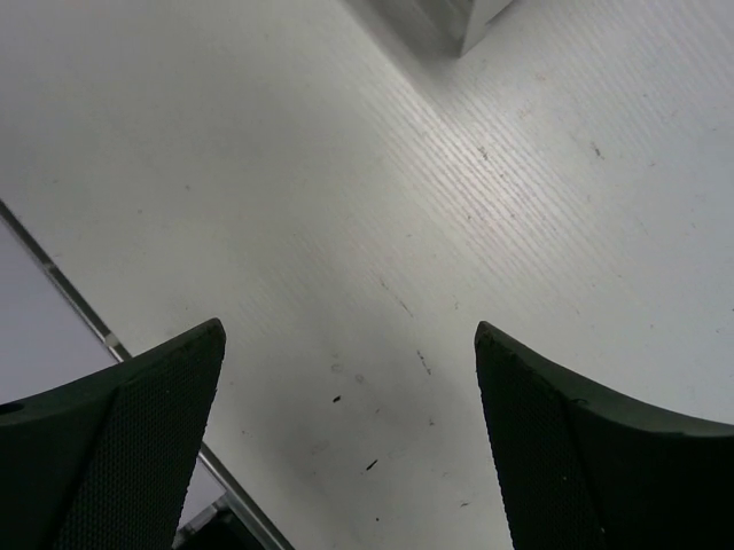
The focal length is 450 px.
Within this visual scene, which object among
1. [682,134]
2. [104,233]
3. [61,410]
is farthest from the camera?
[104,233]

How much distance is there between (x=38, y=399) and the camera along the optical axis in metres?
0.08

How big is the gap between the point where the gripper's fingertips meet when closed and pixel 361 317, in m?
0.12

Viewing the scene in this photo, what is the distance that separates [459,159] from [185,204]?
0.17 m

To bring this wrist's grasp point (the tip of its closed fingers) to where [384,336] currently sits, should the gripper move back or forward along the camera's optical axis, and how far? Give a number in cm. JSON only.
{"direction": "forward", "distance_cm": 12.0}

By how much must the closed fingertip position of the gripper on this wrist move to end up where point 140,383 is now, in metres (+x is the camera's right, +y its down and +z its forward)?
(-0.042, 0.005, -0.055)

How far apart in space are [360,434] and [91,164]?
0.783ft

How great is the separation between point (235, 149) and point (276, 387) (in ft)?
0.48

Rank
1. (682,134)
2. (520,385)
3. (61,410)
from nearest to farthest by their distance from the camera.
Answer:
(61,410) < (520,385) < (682,134)

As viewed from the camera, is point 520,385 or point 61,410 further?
point 520,385

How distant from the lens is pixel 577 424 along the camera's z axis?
0.08 m

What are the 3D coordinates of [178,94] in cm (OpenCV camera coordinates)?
(-11.4, -11.3, 26.9)

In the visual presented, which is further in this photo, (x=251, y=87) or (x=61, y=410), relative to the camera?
(x=251, y=87)

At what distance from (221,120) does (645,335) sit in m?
0.28

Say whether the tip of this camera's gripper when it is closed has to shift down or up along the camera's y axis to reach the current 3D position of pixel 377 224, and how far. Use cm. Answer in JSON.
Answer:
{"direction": "up", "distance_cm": 5.1}

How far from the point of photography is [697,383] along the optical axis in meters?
0.25

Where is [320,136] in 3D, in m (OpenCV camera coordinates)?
(-0.027, -0.085, 0.263)

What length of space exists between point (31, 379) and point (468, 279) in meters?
0.29

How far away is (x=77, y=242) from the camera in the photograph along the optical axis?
285mm

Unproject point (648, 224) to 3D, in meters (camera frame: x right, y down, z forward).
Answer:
(0.157, -0.032, 0.248)

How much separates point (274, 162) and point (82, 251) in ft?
0.46

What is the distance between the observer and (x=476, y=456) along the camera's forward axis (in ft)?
0.89

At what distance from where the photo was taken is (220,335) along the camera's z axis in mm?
150

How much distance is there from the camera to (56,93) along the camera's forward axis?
0.28 metres

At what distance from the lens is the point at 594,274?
25.3 cm

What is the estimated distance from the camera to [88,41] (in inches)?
10.70

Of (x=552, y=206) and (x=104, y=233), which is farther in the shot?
(x=104, y=233)
